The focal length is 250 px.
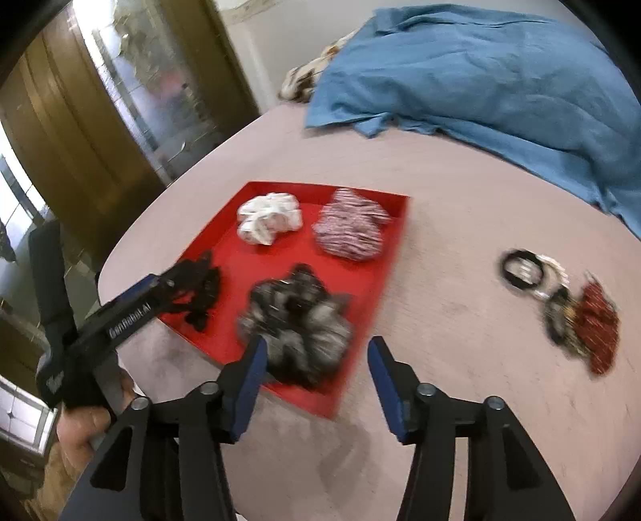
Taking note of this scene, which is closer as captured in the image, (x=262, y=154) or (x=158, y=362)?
(x=158, y=362)

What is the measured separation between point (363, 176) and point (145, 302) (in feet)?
1.075

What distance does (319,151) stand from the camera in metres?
0.426

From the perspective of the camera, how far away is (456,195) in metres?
0.282

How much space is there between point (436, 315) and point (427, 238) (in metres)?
0.094

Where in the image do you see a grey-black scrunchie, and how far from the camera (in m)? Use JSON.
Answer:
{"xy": [297, 321], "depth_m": 0.180}

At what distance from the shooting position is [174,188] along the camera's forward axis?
53.2 cm

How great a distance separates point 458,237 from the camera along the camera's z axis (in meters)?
0.243

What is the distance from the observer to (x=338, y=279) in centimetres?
24.3

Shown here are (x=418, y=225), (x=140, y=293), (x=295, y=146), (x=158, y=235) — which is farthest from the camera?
(x=295, y=146)

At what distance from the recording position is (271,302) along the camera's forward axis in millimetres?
182

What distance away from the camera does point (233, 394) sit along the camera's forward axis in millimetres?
76

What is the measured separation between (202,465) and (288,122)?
0.695 metres

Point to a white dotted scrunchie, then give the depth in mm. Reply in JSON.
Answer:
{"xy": [267, 219], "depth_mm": 257}

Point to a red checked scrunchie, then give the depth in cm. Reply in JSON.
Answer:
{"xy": [351, 233], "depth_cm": 23.2}

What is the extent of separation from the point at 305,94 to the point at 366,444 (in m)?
0.789

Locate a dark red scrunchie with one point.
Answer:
(597,325)

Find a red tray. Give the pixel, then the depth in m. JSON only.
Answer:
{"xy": [366, 288], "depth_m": 0.230}

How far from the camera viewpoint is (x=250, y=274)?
10.74 inches

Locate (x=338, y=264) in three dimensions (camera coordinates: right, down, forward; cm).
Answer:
(2.3, -1.2, 25.3)

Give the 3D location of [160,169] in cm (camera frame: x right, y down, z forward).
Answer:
(-62.6, -43.0, 77.2)

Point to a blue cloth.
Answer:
[481,68]

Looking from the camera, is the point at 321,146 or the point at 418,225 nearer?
the point at 418,225
